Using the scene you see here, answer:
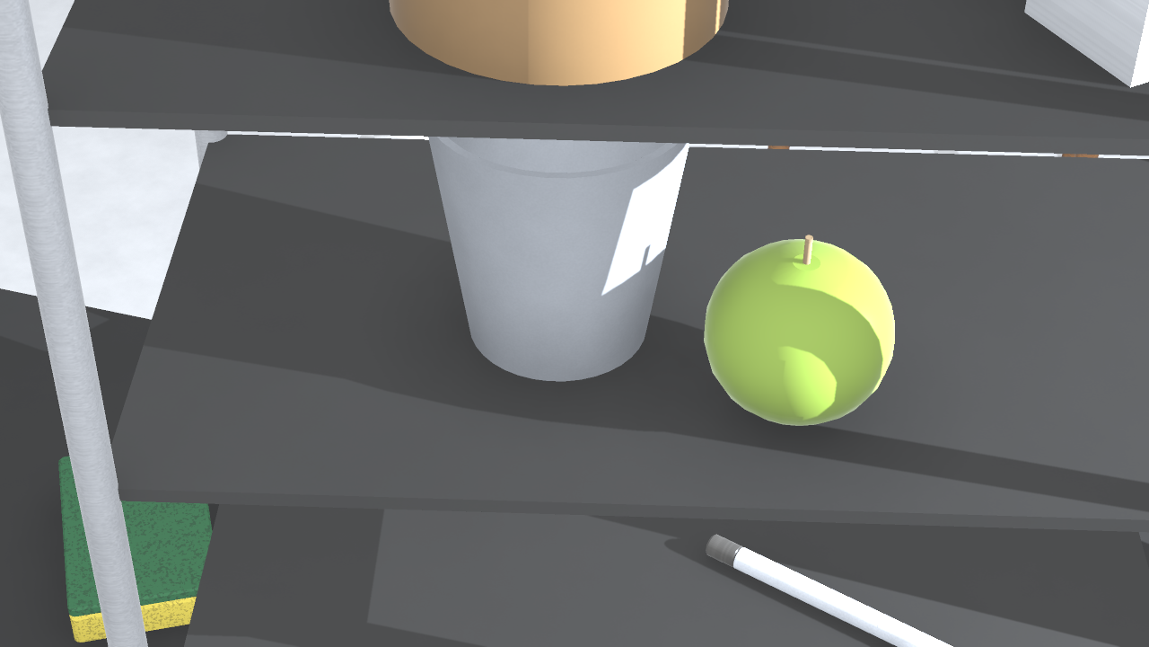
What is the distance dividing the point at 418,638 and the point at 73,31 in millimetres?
306

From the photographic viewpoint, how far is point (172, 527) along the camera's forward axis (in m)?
1.008

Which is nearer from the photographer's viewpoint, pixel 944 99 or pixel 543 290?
pixel 944 99

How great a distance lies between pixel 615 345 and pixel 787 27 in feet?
0.467

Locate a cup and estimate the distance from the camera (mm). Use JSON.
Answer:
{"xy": [557, 246], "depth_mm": 635}

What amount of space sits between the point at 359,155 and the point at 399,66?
8.93 inches

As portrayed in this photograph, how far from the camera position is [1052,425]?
66.8 centimetres

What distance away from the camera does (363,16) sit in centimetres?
59.0

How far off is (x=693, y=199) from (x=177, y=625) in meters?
0.385

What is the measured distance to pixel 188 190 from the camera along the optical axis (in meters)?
2.772

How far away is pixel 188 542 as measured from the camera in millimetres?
999

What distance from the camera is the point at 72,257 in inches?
22.74

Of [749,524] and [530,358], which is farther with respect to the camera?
[749,524]

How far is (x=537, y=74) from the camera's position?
21.98 inches

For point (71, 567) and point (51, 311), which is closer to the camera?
point (51, 311)

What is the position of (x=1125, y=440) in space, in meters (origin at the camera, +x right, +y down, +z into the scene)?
(0.187, 0.040, 0.663)

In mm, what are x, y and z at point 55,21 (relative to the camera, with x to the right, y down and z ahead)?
(-833, -485, 3136)

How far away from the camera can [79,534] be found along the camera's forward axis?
1003 mm
